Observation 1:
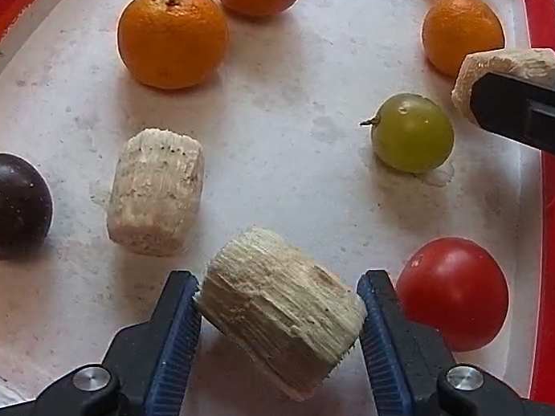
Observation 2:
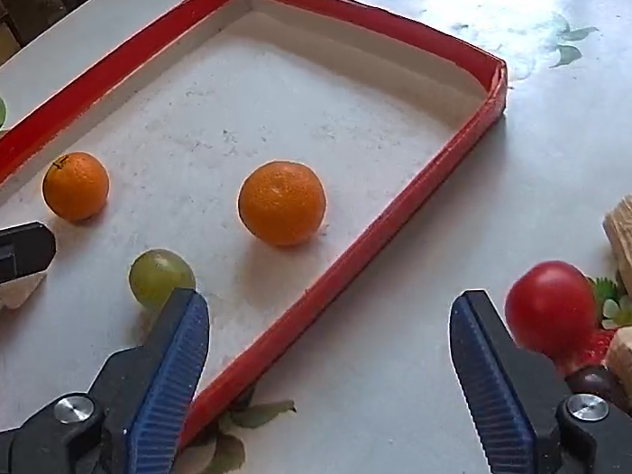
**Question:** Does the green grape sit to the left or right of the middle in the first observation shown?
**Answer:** right

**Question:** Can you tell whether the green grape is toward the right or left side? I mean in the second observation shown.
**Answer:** left

